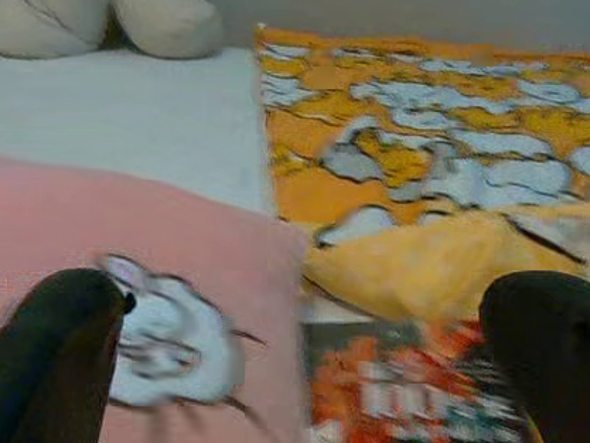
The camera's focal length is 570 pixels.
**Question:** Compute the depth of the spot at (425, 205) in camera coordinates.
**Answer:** The depth is 55.6 cm.

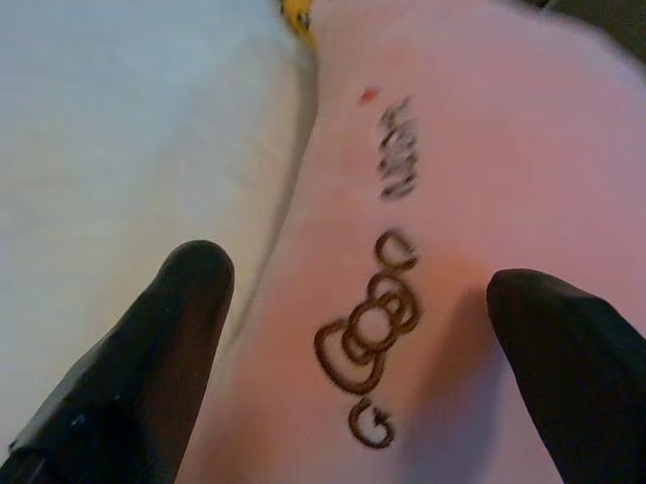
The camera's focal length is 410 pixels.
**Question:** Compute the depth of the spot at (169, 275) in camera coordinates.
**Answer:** The depth is 8.2 cm.

